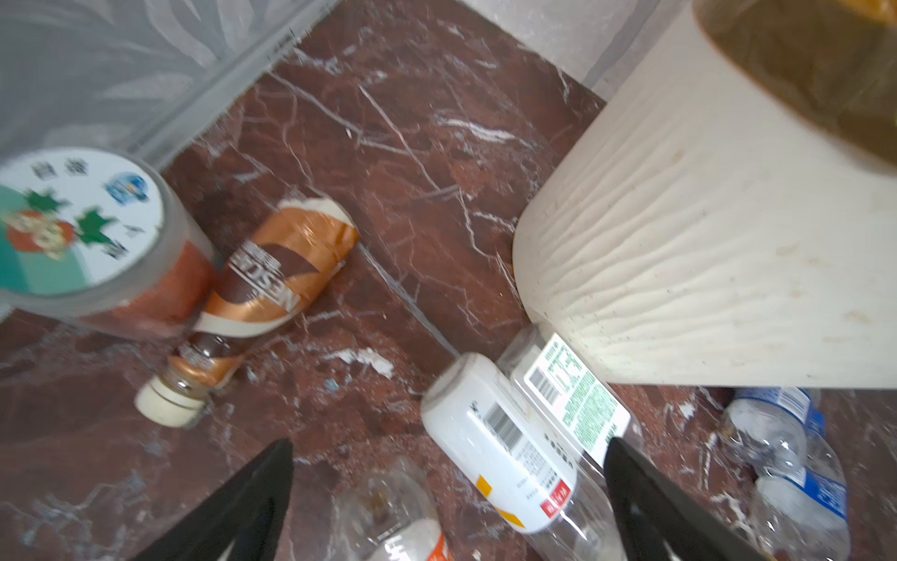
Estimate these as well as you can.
### so where's the illustrated round lid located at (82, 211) relative to the camera? x, y, z please, in millimeters, axes x right, y down, z forward.
-181, -31, 156

